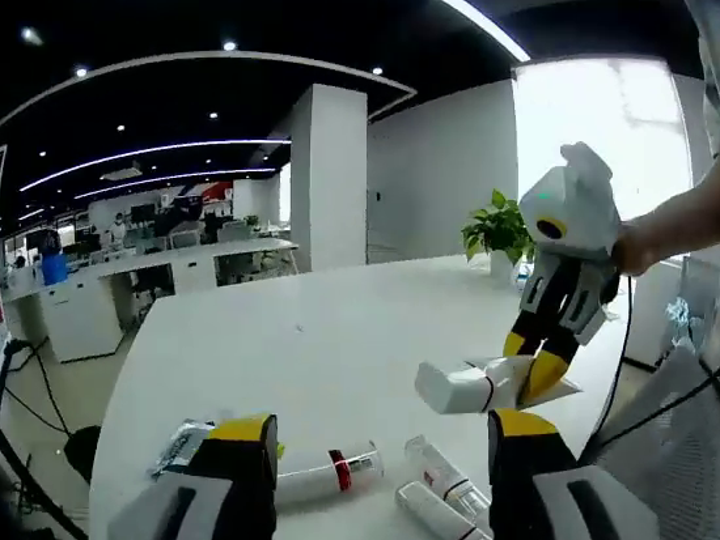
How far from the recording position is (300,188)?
112.60 inches

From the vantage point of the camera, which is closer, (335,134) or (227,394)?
(227,394)

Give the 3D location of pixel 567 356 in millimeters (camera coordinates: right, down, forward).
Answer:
(155, 63, 156)

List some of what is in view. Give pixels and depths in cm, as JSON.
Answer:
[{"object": "banded bottle", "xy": [327, 472], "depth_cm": 21.2}, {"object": "potted plant", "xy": [498, 233], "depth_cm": 103.9}]

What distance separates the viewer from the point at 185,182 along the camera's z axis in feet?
16.52

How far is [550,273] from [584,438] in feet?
0.84

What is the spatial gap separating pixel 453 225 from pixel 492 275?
190.3 cm

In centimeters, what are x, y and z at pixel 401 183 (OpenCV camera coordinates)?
(51.9, -112.1, 342.6)

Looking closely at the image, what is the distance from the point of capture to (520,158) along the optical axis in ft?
7.12

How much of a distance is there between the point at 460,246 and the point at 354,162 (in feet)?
4.84

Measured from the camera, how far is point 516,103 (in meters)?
2.06

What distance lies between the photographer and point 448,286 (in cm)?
97.8

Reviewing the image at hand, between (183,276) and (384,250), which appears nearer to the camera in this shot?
(183,276)

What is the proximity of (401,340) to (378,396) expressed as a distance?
19.5 centimetres

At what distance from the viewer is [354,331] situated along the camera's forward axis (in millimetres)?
613

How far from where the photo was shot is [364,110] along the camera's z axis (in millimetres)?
2818

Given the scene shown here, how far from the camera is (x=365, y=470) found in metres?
0.23
